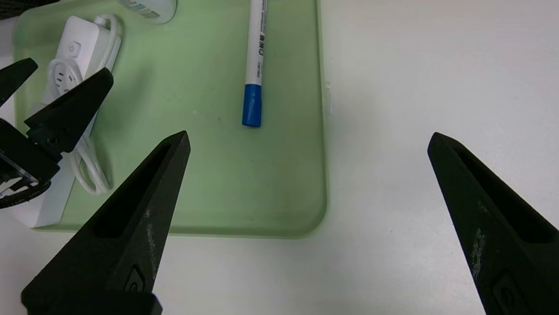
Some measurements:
between the surface at (283,306) and the surface at (44,178) which is further from camera

the surface at (283,306)

i need the depth for the surface at (454,117)

26.3 centimeters

Distance of the surface at (403,189) from the lens?

27.0 centimeters

Give me the depth of the surface at (488,2).

26.1 centimeters

Compute the norm of the vector from the surface at (283,306) to the surface at (44,178).

23.0 centimeters

From the camera, how far is the surface at (250,11)?

30.1 centimeters

How much is the distance from the surface at (403,189) to the surface at (454,117)?

7.3 centimeters

What's the depth to the surface at (195,308)?

32.0 centimeters

